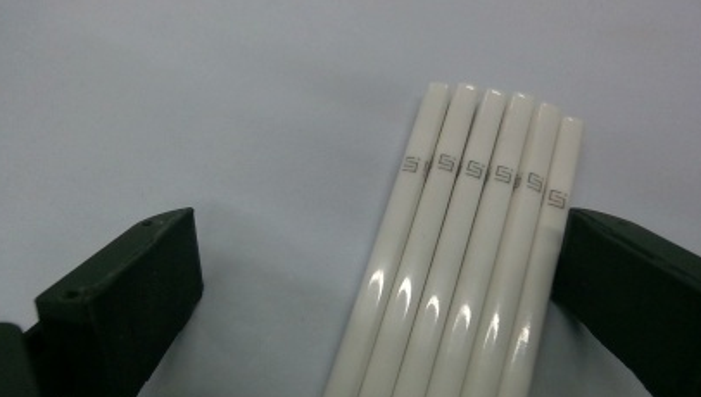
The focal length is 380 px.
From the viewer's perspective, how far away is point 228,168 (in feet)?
0.363

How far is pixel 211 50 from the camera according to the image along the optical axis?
0.433 feet

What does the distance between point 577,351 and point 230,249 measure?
0.090m

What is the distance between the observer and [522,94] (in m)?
0.117

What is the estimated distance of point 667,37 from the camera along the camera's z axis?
5.39 inches

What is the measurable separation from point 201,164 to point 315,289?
0.167ft

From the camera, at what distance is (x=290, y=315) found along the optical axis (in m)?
0.093

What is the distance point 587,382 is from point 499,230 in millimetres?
40

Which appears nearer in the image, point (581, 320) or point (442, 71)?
point (581, 320)

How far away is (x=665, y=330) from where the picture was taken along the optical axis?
62mm

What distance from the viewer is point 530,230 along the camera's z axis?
97 mm

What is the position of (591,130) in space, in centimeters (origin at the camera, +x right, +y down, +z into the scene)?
(7.6, -2.1, 11.8)

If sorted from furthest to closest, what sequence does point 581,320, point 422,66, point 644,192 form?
1. point 422,66
2. point 644,192
3. point 581,320

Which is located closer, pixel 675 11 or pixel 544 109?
pixel 544 109

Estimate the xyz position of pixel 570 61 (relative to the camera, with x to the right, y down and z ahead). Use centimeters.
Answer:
(7.7, -4.8, 13.1)

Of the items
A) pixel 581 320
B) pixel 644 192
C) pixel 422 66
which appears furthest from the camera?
pixel 422 66

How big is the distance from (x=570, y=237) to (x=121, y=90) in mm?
138

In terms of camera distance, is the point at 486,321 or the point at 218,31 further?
the point at 218,31

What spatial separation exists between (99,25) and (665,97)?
20.0cm

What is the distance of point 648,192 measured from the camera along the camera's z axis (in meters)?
0.109

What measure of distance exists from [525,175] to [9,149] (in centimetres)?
15.4

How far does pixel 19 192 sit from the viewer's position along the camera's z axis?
0.107m

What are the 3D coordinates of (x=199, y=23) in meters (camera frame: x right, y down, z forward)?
(-0.056, -0.065, 0.138)
